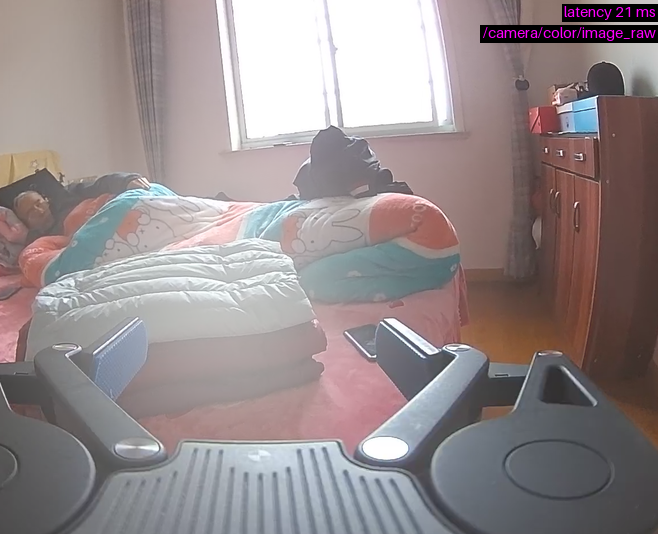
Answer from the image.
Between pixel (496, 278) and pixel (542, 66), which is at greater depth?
Between pixel (496, 278) and pixel (542, 66), the more distant from the lens is pixel (496, 278).
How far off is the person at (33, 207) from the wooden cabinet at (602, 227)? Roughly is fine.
Taking depth into account, the wooden cabinet at (602, 227) and the person at (33, 207) are 2.1 m apart.
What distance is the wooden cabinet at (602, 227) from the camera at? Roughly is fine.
The image puts the wooden cabinet at (602, 227) at a depth of 1.1 m.
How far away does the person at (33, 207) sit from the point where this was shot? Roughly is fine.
The person at (33, 207) appears at a camera distance of 1.5 m.
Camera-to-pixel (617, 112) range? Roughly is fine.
Pixel (617, 112) lies at roughly 1.0 m from the camera.
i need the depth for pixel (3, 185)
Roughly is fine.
The depth of pixel (3, 185) is 1.6 m.
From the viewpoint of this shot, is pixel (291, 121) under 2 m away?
Nope
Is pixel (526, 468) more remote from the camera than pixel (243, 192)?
Nope
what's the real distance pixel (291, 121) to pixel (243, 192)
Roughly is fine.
The segment joining pixel (291, 121) and pixel (243, 192) has a length of 0.5 m.
